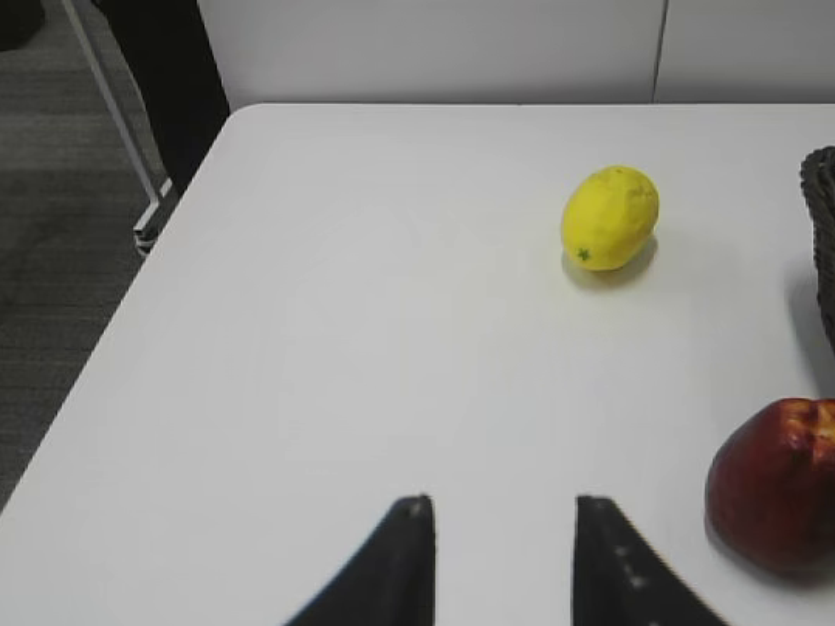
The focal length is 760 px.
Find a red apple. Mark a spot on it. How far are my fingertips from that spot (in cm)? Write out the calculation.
Where the fingertips would meet: at (503, 571), depth ≈ 12.0 cm
Red apple: at (795, 484), depth ≈ 31.7 cm
Forward = object depth − fingertip depth = 31.7 − 12.0 = 19.7 cm
Right of the fingertips ≈ 12.5 cm
Down from the fingertips ≈ 2.2 cm
Total distance = √(forward² + right² + down²) = √(19.7² + 12.5² + 2.2²) = 23.4 cm
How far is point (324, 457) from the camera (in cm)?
42.0
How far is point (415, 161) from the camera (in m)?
0.608
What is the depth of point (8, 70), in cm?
215.0
